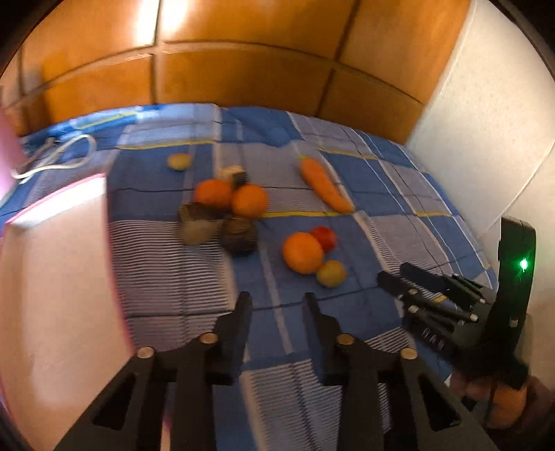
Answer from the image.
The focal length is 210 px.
Query: Judging by the image, how wide do you think the orange located at [303, 252] is?
Result: My estimate is 4.1 cm.
Query: What's the distance to the orange located at [303, 252] from the camera position?
Result: It's about 19.5 cm away.
